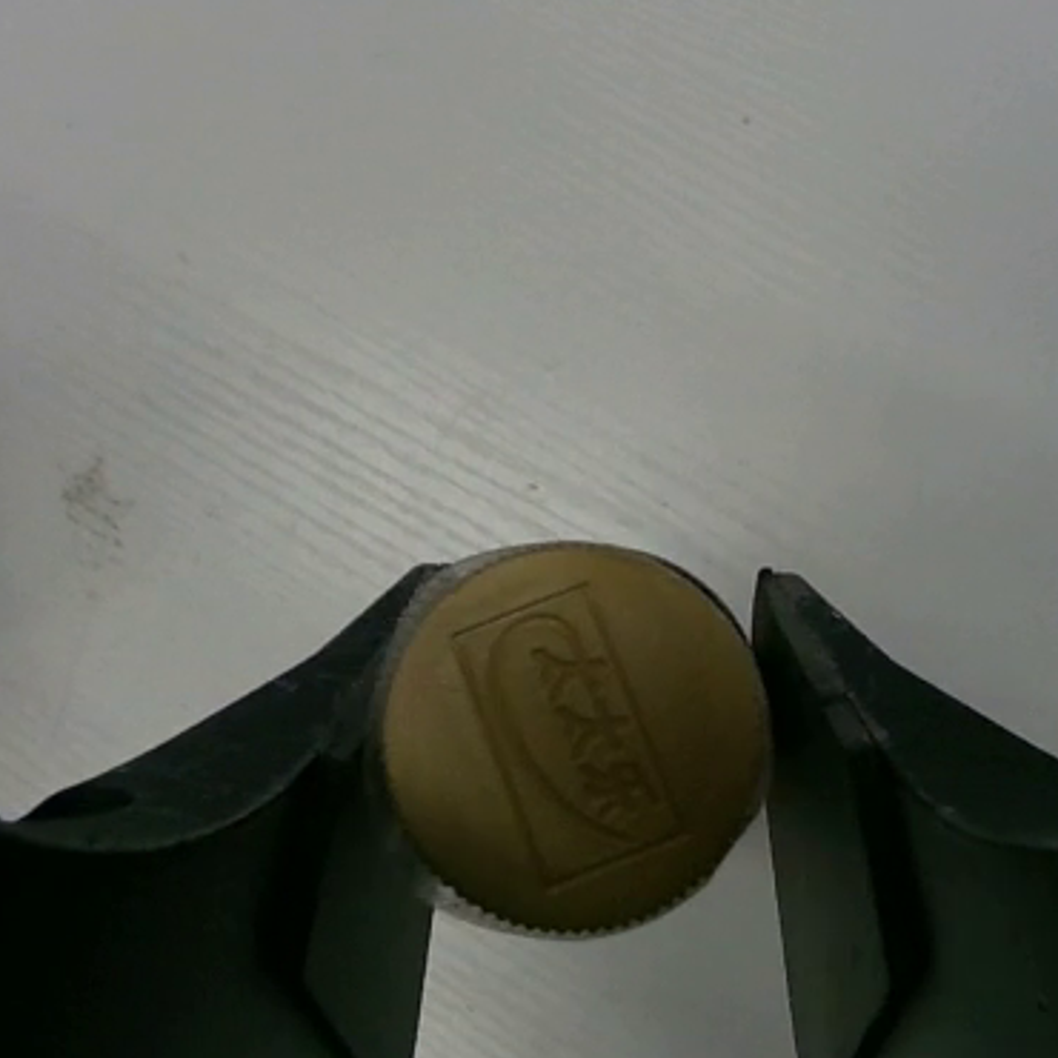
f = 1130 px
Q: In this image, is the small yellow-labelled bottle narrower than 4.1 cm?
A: yes
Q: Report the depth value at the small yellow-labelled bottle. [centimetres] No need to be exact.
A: 8 cm
